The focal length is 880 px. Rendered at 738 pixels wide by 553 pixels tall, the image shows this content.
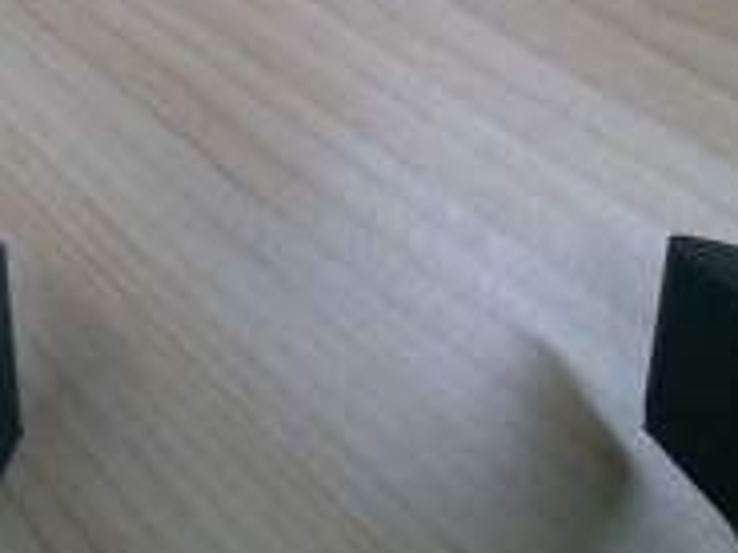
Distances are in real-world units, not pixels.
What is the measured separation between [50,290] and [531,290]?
0.205 feet

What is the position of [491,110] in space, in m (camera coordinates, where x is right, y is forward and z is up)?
(0.017, 0.127, 0.024)

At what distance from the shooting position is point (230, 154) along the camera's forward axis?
0.385ft

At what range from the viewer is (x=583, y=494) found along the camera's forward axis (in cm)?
11.1

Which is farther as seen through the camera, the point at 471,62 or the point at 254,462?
the point at 471,62

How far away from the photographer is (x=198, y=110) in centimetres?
11.9

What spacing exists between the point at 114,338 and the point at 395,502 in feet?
0.13

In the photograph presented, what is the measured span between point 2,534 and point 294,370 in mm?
39

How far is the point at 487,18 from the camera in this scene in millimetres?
133

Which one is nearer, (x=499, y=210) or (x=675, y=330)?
(x=675, y=330)

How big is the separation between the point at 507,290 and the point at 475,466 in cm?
2.4

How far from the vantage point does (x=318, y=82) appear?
124 millimetres

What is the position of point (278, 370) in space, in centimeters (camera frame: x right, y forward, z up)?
(-1.1, 10.8, -1.2)

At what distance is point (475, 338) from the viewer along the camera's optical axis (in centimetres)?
11.5

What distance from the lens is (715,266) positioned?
0.09 m

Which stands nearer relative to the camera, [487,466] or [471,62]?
[487,466]

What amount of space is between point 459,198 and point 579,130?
0.02 m

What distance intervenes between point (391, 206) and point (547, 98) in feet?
0.10

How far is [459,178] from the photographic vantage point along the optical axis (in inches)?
4.83

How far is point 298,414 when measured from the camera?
0.351ft

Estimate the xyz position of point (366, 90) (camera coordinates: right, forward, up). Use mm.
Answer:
(-1, 125, 27)
